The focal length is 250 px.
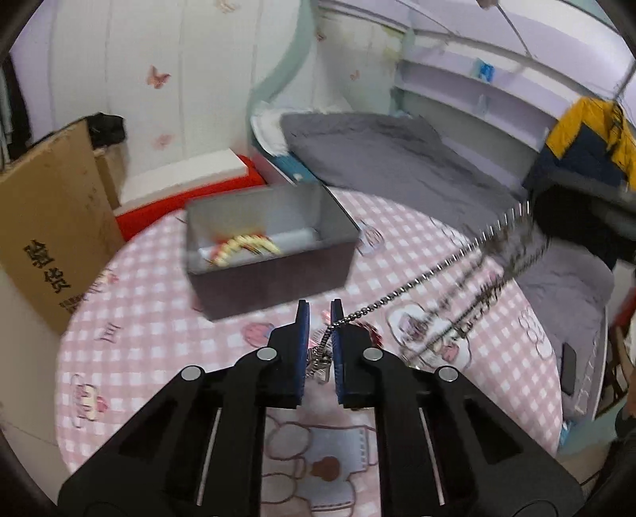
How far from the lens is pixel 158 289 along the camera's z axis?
0.676 ft

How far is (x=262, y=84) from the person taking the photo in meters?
1.10

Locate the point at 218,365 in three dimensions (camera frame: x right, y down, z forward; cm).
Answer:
(-8.0, 9.5, 16.6)

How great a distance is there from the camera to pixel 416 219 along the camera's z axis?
1.144 ft

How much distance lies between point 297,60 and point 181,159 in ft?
2.77

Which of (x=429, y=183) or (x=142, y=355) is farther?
(x=429, y=183)

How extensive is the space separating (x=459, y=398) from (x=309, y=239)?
0.794ft

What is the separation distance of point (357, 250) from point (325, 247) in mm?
101

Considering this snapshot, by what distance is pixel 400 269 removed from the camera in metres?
0.27

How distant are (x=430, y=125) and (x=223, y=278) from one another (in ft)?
5.83

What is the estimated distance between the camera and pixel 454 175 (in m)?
0.99

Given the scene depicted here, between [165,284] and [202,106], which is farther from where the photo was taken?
[202,106]

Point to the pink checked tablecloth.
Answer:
(159, 338)

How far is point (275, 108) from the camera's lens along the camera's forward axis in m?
1.23

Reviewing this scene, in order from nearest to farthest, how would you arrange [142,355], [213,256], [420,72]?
[142,355] → [213,256] → [420,72]

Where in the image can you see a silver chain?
[429, 275]

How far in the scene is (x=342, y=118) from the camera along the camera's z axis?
1191mm

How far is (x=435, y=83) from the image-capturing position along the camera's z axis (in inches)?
51.12

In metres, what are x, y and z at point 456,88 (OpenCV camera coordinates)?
(0.888, -1.016, 1.180)
